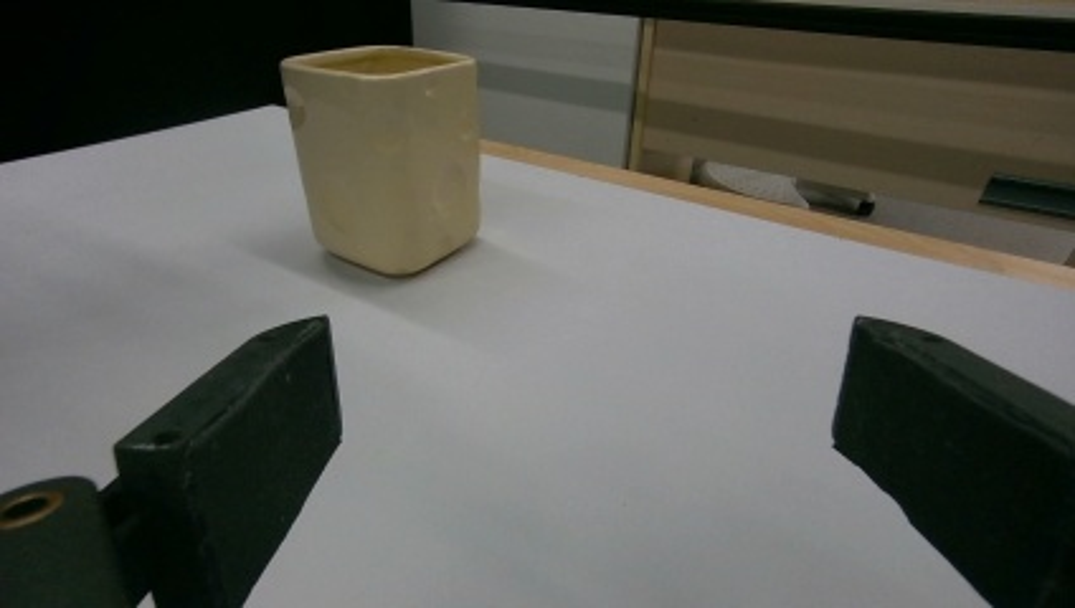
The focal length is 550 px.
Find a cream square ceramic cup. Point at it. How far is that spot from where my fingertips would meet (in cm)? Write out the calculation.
Where the fingertips would meet: pixel (579, 336), depth ≈ 11.2 cm
Cream square ceramic cup: pixel (381, 100), depth ≈ 25.3 cm
Forward = object depth − fingertip depth = 25.3 − 11.2 = 14.1 cm
Right of the fingertips ≈ -8.0 cm
Down from the fingertips ≈ -10.0 cm
Total distance = √(forward² + right² + down²) = √(14.1² + (-8.0)² + (-10.0)²) = 19.0 cm
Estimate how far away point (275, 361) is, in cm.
7.6
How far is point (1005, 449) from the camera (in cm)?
6.1
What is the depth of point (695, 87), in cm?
139.1
